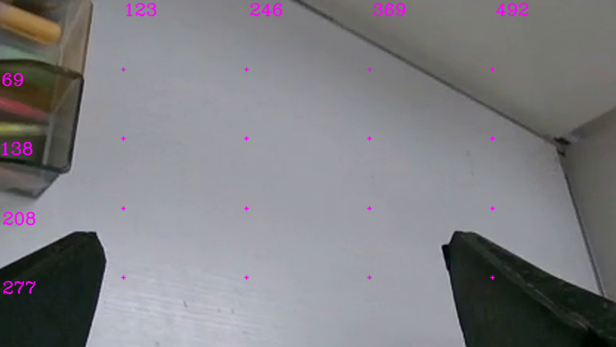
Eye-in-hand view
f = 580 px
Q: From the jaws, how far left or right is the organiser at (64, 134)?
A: left 15.7 cm
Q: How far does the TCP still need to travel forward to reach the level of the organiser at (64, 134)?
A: 20.0 cm
